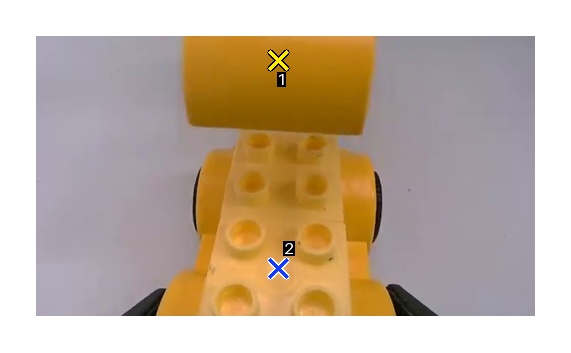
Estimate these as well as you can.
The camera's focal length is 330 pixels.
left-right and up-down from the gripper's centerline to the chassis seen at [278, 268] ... 0 cm left, 2 cm up
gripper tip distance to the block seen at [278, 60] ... 7 cm
